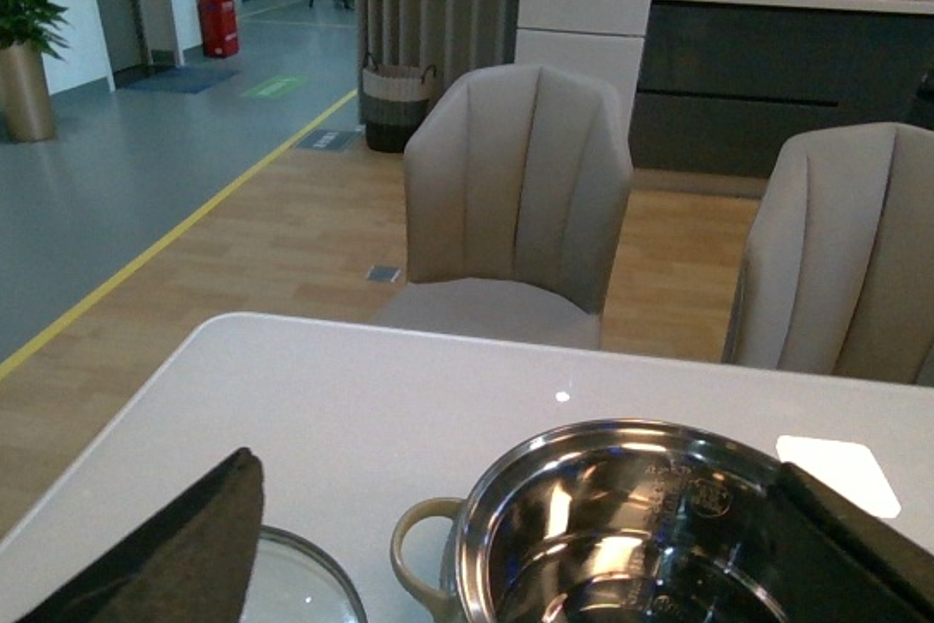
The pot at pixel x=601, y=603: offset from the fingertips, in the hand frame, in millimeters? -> right: 91 millimeters, then down: 306 millimeters, then forward: 222 millimeters
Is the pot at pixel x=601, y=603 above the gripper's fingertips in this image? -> no
